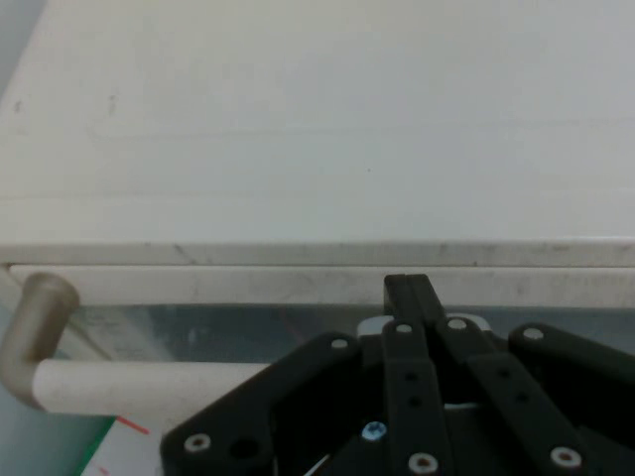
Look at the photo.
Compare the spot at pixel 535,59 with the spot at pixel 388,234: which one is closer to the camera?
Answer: the spot at pixel 388,234
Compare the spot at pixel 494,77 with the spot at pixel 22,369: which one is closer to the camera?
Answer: the spot at pixel 22,369
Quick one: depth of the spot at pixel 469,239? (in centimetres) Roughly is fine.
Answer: 23 cm
